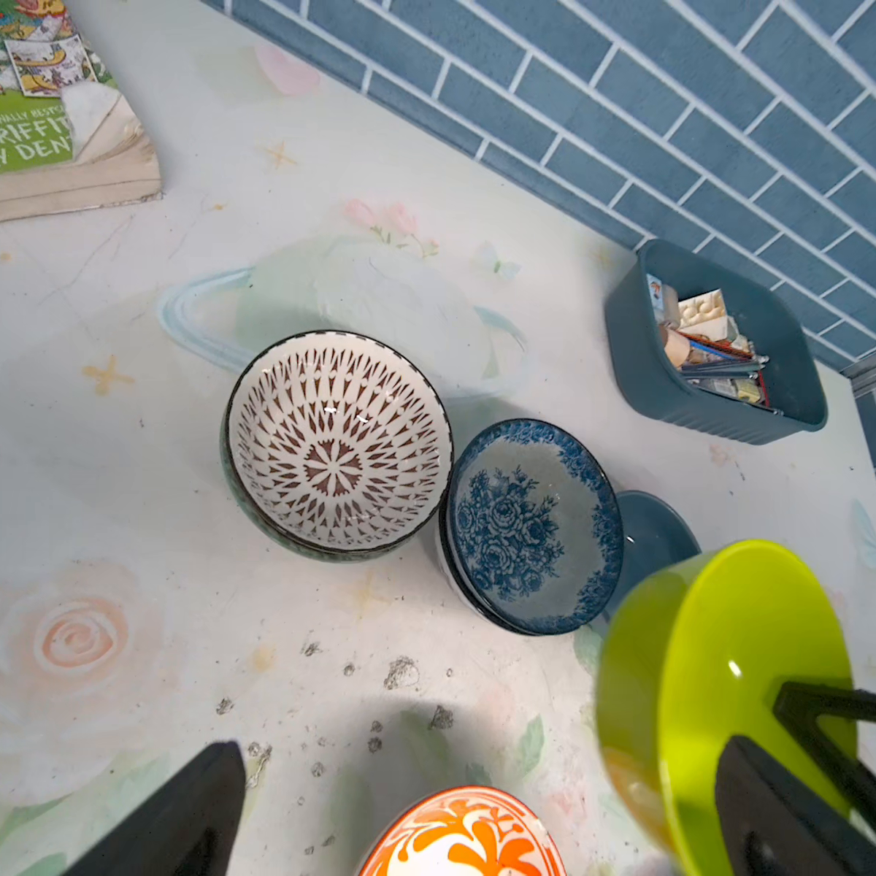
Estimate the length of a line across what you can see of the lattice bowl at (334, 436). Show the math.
True size ≈ 11.7 cm
Edge pixels: (222, 446), (452, 446)
Apparent size = 452 − 222 = 230 px
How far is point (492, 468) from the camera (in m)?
0.314
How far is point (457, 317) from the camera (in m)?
0.408
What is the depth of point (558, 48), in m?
0.436
